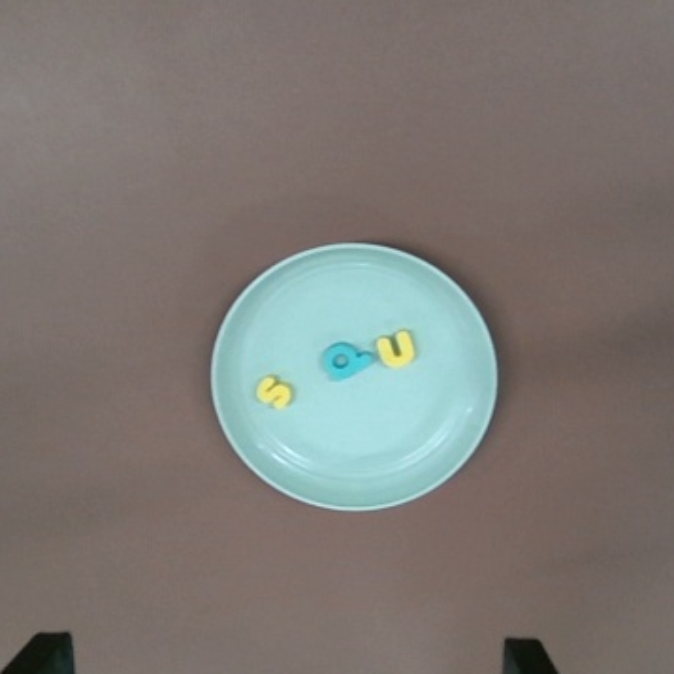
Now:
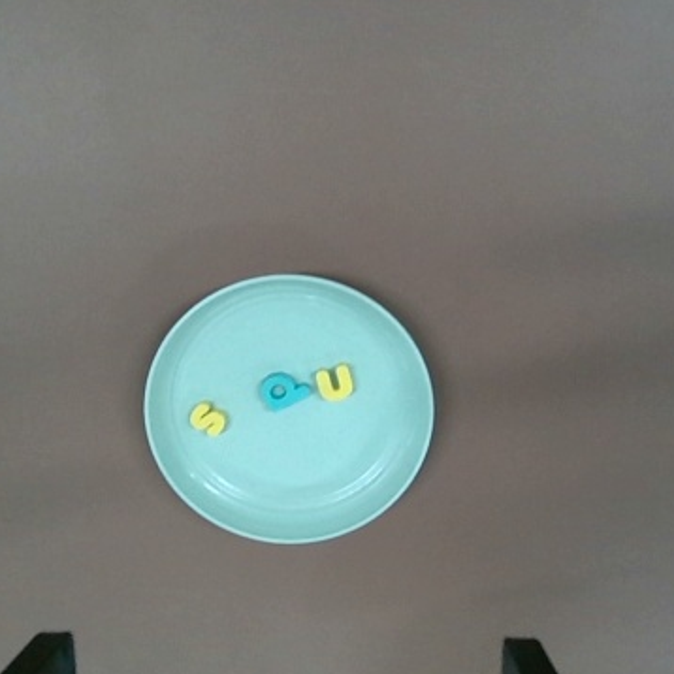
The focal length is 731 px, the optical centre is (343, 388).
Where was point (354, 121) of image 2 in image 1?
[401, 85]
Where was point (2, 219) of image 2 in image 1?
[68, 210]
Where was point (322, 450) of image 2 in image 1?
[388, 418]
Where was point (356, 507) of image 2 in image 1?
[424, 472]
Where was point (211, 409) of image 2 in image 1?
[277, 382]
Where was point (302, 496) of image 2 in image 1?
[370, 464]
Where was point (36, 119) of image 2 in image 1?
[94, 111]
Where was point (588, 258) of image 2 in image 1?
[649, 207]
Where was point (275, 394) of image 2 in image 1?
[338, 364]
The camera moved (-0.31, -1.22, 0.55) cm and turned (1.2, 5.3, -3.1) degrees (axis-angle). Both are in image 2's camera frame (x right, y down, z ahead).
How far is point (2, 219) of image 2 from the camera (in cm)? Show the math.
Match in image 1: (68, 210)
Lens distortion: small
Corrected for the turn = (68, 210) rotated by (-1.2, -5.3, 3.1) degrees = (0, 202)
Shift in y = 202 - 219 = -17 px
Pixels from centre = 202 - 388 = -186 px
Depth = (focal length · move down - pixels from centre · move ahead) / shift = (731 · (-1.22) - (-186) · 0.55) / (-17) = (-891.82 - (-102.3)) / (-17) = -789.52 / (-17) = 46.4 cm
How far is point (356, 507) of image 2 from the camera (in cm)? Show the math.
Match in image 1: (424, 472)
Lens distortion: small
Corrected for the turn = (424, 472) rotated by (-1.2, -5.3, 3.1) degrees = (351, 489)
Shift in y = 489 - 507 = -18 px
Pixels from centre = 489 - 388 = 101 px
Depth = (focal length · move down - pixels from centre · move ahead) / shift = (731 · (-1.22) - 101 · 0.55) / (-18) = (-891.82 - 55.55) / (-18) = -947.37 / (-18) = 52.6 cm
